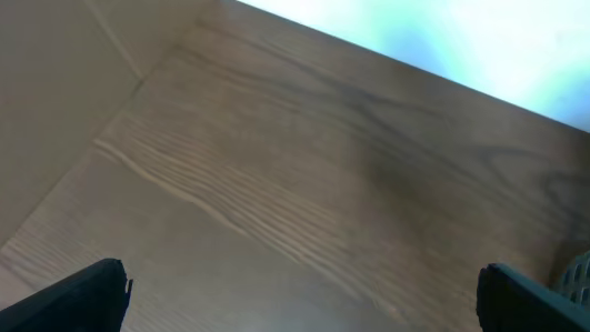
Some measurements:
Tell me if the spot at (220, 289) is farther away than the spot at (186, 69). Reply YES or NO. NO.
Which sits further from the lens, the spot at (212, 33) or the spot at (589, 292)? spot at (212, 33)
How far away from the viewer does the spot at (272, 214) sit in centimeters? 49.2
